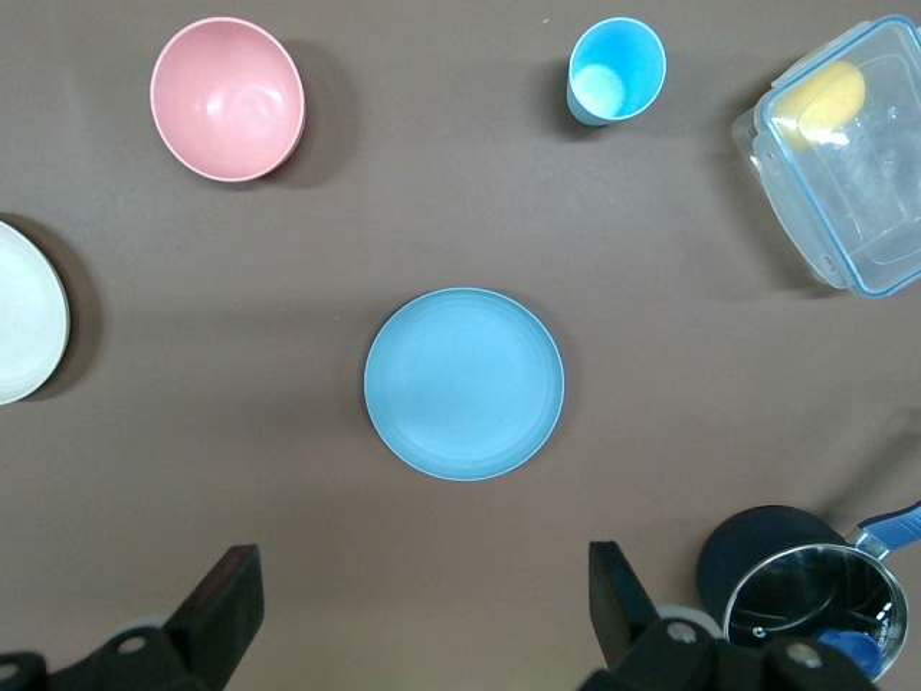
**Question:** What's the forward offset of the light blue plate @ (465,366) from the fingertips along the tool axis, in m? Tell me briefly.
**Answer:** 0.406 m or so.

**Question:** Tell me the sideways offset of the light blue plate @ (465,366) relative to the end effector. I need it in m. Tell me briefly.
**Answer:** Estimate: 0.016 m right.

